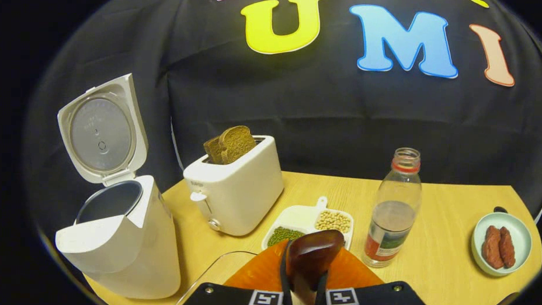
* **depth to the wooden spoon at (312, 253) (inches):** 3.2
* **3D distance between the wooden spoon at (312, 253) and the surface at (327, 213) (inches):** 13.1
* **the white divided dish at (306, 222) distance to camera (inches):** 14.7
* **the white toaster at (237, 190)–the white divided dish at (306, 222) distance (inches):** 6.6
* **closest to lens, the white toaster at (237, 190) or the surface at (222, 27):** white toaster at (237, 190)
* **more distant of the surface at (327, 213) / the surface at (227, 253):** surface at (327, 213)
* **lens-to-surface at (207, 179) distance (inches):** 12.7
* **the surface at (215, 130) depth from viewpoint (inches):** 30.3
